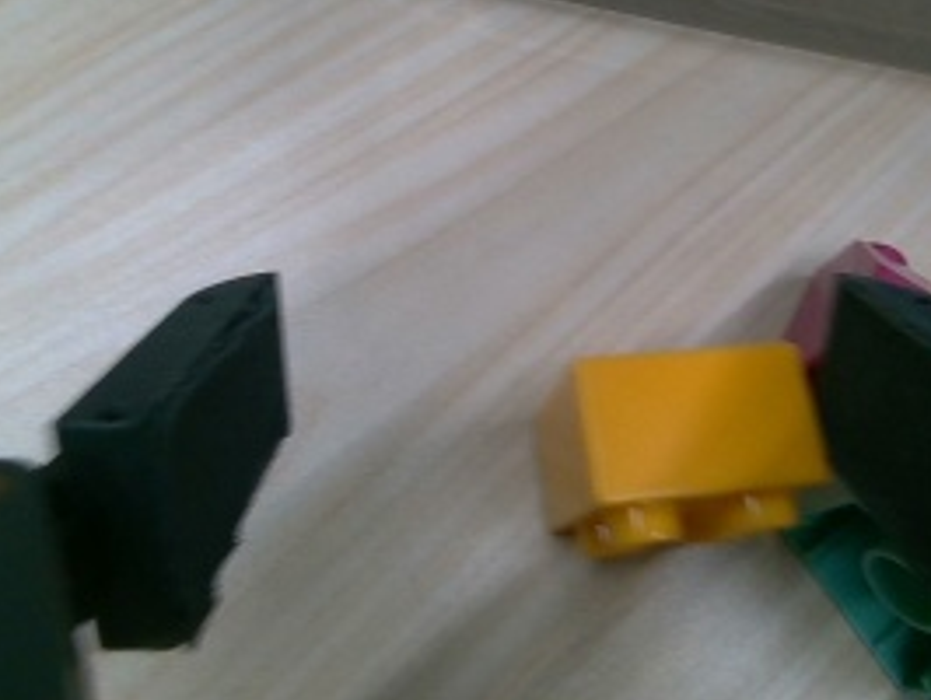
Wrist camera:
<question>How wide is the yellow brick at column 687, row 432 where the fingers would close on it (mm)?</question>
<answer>Around 26 millimetres, I'd say.</answer>
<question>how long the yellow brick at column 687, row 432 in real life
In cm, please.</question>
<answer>4.0 centimetres end to end.</answer>
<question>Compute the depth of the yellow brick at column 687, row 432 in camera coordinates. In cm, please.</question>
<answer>9.8 centimetres.</answer>
